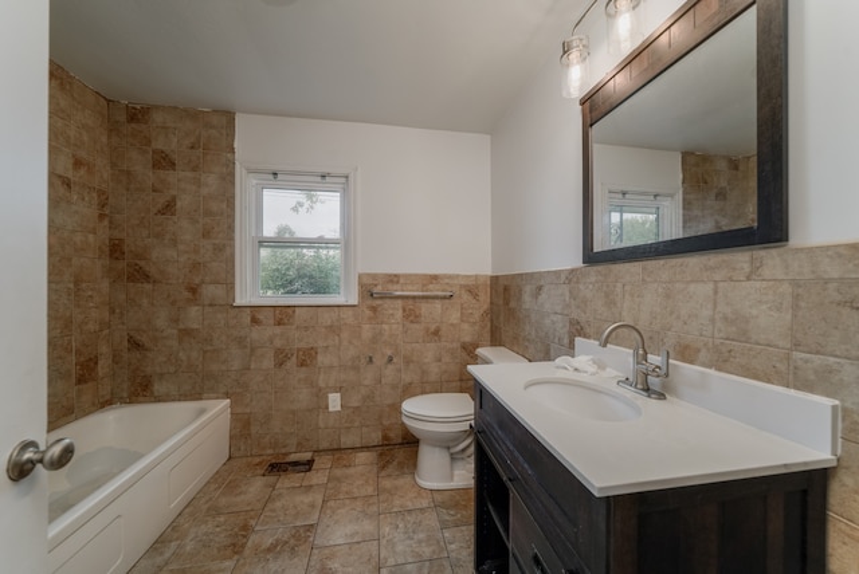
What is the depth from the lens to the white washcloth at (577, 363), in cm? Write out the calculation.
Edge pixels: (554, 359), (601, 368)
Physical span parallel to the image plane ≈ 18.7 cm
Span in the image = √((601 − 554)² + (368 − 359)²) = 48 px
Focal length ≈ 310 px
Depth = focal length × physical span / span in the image = 310 × 18.7 / 48 = 120.8 cm
